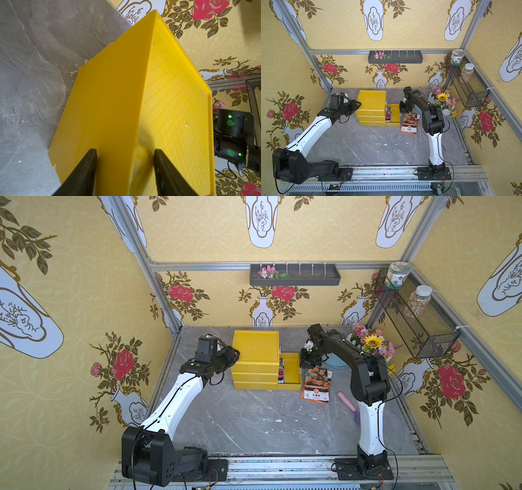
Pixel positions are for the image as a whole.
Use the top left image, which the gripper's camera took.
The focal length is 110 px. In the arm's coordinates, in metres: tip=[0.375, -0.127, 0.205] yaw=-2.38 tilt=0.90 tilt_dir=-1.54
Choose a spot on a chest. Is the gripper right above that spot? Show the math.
Chest: at (114, 98)
Spot straight below the gripper: (122, 155)
Offset right in the image ≈ 0.001 m
Offset up in the image ≈ 0.046 m
Image right, in the arm's axes = (cos(yaw), sin(yaw)) = (cos(-2.38), sin(-2.38)) = (-0.724, -0.690)
Image up, in the arm's axes = (-sin(yaw), cos(yaw)) = (0.690, -0.724)
Move = offset right × image right + offset up × image up = 0.001 × (-0.724, -0.690) + 0.046 × (0.690, -0.724) = (0.031, -0.034) m
Target = tip + move = (0.375, -0.127) + (0.031, -0.034) = (0.406, -0.161) m
Distance to move = √(0.031² + (-0.034)²) = 0.046 m
Lined up (within 0.02 m)? 0.046 ≥ 0.02, so no
